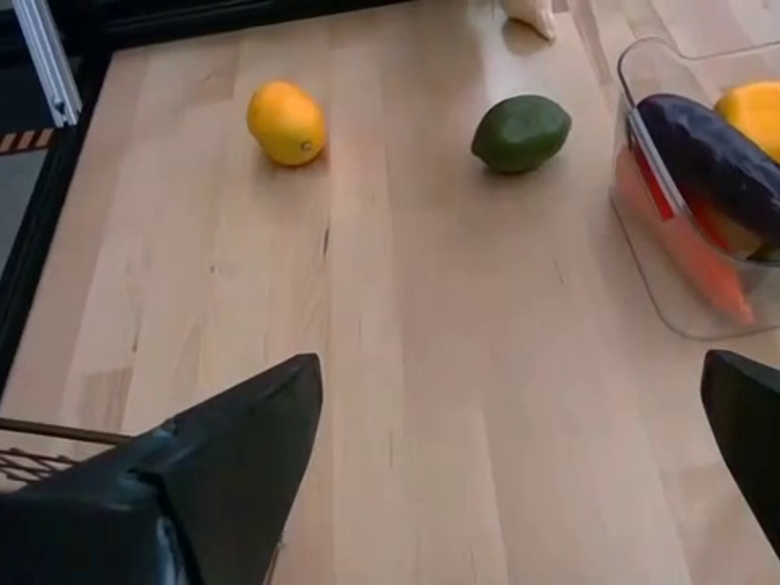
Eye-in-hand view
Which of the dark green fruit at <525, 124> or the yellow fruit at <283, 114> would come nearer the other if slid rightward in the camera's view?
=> The yellow fruit.
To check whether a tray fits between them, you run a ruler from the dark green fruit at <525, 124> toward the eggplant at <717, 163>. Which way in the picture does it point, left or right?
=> Right.
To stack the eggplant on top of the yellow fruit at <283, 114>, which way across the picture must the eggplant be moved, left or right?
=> Left.
